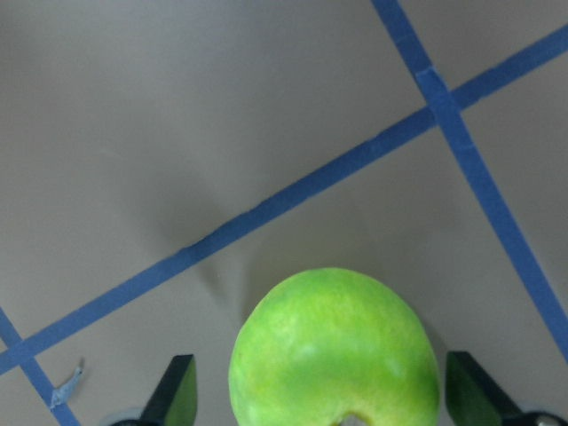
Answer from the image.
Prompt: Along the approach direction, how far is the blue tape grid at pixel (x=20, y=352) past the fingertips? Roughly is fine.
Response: 0.05 m.

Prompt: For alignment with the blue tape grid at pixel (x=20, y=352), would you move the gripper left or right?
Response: Left.

